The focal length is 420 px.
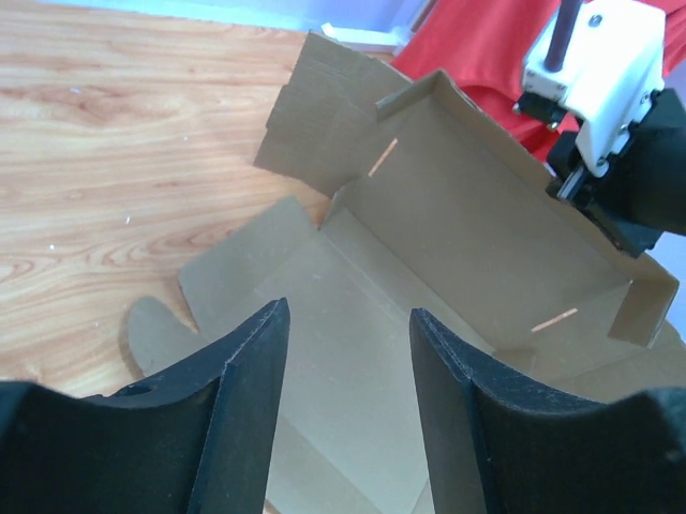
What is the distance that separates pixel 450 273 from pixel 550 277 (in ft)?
0.36

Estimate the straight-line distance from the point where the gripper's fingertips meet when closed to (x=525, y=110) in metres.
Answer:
0.14

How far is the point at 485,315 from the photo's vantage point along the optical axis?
50.4 centimetres

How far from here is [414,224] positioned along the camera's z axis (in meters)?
0.48

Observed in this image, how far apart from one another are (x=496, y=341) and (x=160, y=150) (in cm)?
44.5

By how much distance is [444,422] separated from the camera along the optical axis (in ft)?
0.30

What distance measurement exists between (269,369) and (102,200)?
348 millimetres

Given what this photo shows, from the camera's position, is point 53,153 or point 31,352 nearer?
point 31,352

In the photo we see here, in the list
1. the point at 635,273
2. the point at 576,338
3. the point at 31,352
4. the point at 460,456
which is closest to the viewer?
the point at 460,456

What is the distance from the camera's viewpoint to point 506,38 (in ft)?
1.82

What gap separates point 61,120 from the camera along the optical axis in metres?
0.40

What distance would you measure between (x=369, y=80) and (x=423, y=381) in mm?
335

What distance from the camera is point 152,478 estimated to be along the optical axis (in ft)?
0.19

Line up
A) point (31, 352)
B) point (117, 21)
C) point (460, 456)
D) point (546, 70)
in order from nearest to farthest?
point (460, 456)
point (546, 70)
point (31, 352)
point (117, 21)

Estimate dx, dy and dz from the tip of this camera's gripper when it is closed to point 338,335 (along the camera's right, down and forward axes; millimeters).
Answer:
(-11, 58, 281)

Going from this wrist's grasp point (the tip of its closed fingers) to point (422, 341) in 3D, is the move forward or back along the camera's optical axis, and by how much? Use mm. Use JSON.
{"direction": "back", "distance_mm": 28}

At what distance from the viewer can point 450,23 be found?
0.55 meters

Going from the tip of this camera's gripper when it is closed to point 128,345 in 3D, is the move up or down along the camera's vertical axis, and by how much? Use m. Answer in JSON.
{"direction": "down", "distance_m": 0.050}

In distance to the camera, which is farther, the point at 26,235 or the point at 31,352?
the point at 26,235

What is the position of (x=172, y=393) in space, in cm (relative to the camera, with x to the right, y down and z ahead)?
(-3.0, 2.3, 7.1)

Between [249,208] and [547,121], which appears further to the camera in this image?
[249,208]

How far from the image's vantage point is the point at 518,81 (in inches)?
23.36

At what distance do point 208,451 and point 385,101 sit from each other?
0.33m

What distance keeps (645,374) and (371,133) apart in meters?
0.35

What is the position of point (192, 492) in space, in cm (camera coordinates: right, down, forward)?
(-2.6, 3.9, 6.9)

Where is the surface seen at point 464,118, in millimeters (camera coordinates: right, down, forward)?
(102, -126, 368)

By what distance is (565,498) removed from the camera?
0.157 ft
